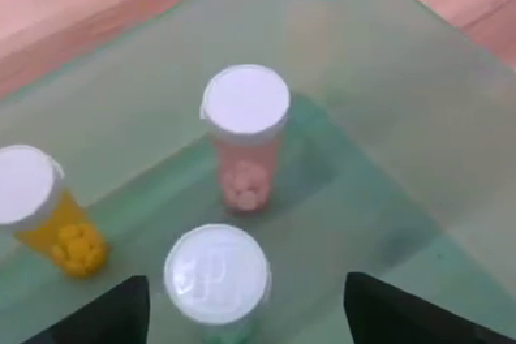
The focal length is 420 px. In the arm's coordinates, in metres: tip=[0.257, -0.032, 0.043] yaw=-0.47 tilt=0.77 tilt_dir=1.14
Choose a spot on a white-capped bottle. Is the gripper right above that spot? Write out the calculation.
White-capped bottle: at (218, 279)
Going straight down, the gripper lands at: (244, 293)
Error right in the image ≈ -0.007 m
Error up in the image ≈ 0.004 m
Image right, in the arm's axes = (cos(yaw), sin(yaw)) = (cos(-0.47), sin(-0.47)) = (0.892, -0.453)
Image up, in the arm's axes = (-sin(yaw), cos(yaw)) = (0.453, 0.892)
Move = error right × image right + error up × image up = -0.007 × (0.892, -0.453) + 0.004 × (0.453, 0.892) = (-0.004, 0.007) m
Target = tip + move = (0.257, -0.032) + (-0.004, 0.007) = (0.253, -0.025) m
Length of the move = √((-0.004)² + 0.007²) = 0.008 m
Lined up (within 0.02 m)? 0.008 < 0.02, so yes
